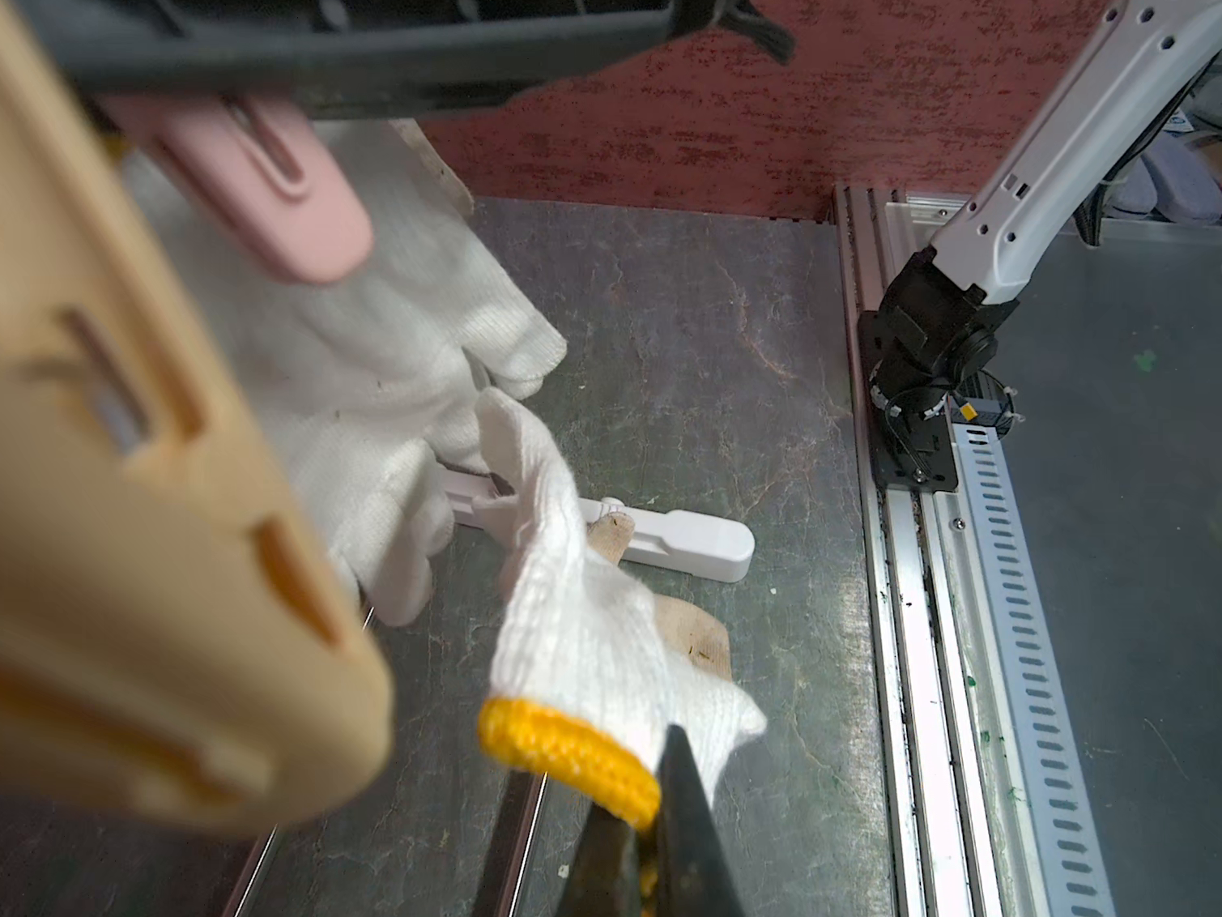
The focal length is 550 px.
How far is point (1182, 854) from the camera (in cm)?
35.7
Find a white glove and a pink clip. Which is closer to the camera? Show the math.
White glove: pixel (363, 361), depth ~ 17.4 cm
Pink clip: pixel (244, 155), depth ~ 6.4 cm
Compare the depths: 6.4 < 17.4
Closer to the camera: pink clip
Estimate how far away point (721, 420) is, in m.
0.534
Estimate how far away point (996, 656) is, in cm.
41.9
